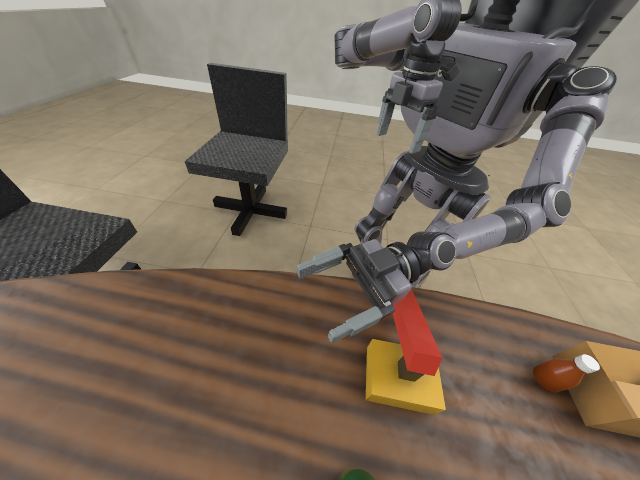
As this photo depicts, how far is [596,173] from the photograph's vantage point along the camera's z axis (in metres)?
2.94

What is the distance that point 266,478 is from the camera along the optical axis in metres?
0.38

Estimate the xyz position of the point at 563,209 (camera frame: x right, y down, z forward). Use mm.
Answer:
(460, -58, 454)

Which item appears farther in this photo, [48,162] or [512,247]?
[48,162]

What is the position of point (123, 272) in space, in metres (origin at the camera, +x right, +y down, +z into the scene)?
(-0.505, 0.083, 0.618)

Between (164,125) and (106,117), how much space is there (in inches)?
29.04

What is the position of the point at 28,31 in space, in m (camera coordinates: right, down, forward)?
(-3.444, -2.464, 2.844)

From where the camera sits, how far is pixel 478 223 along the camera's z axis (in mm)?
418

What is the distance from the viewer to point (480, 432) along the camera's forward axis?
0.44 metres

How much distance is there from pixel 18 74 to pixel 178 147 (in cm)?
224.9

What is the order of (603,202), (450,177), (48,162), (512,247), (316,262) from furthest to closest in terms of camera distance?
(603,202) > (48,162) > (512,247) > (450,177) > (316,262)

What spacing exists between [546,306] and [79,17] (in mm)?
6158

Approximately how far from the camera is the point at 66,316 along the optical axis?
1.735 ft

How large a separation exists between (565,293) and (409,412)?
1885 millimetres

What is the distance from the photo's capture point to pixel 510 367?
528mm

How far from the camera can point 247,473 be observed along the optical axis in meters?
0.38

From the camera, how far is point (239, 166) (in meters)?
1.43

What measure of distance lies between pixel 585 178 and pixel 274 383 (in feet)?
13.47

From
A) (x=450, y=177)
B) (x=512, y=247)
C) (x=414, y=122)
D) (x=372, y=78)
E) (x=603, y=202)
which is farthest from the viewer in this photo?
(x=372, y=78)

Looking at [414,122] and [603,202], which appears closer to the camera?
[414,122]

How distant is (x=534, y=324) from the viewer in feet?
1.99

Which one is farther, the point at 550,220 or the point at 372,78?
the point at 372,78

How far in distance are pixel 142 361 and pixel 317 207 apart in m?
1.69
